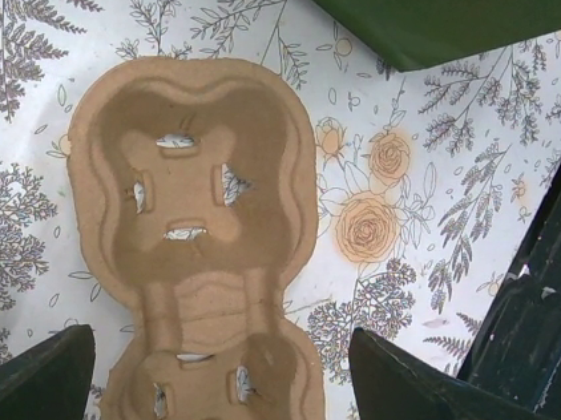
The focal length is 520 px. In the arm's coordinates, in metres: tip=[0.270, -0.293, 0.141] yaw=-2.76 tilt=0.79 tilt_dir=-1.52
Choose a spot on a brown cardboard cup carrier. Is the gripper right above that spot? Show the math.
Brown cardboard cup carrier: at (193, 172)
Where the gripper would land: (164, 293)
Error right in the image ≈ 0.022 m
Error up in the image ≈ 0.055 m
Image right, in the arm's axes = (cos(yaw), sin(yaw)) = (cos(-2.76), sin(-2.76)) = (-0.928, -0.372)
Image up, in the arm's axes = (-sin(yaw), cos(yaw)) = (0.372, -0.928)
Move = error right × image right + error up × image up = 0.022 × (-0.928, -0.372) + 0.055 × (0.372, -0.928) = (0.000, -0.059) m
Goal = tip + move = (0.270, -0.293) + (0.000, -0.059) = (0.270, -0.352) m
Distance to move = √(0.000² + (-0.059)²) = 0.059 m
Lined up (within 0.02 m)? 0.059 ≥ 0.02, so no
